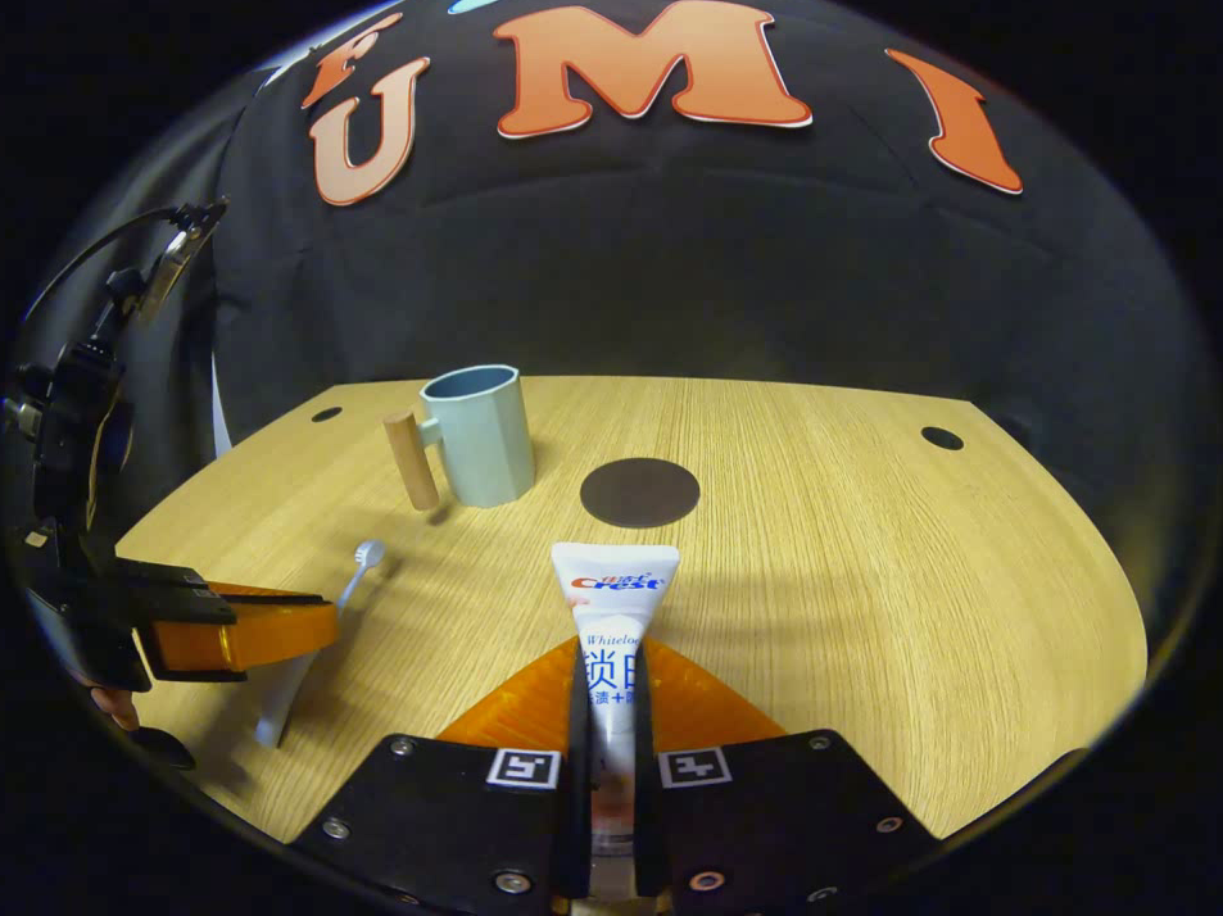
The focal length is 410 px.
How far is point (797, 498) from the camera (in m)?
0.274
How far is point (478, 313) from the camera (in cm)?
50.1
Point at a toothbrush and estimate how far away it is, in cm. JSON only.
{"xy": [343, 597], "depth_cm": 20.6}
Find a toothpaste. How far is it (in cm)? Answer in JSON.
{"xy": [615, 603], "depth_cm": 14.6}
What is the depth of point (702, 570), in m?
0.226
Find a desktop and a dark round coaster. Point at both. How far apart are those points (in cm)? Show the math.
Desktop: at (870, 610), depth ≈ 18.1 cm
Dark round coaster: at (639, 493), depth ≈ 29.2 cm
Difference in the image plane ≈ 14.1 cm
Depth difference = 29.2 − 18.1 = 11.1 cm
Straight-line distance = √(difference in the image plane² + depth difference²) = √(14.1² + 11.1²) = 17.9 cm
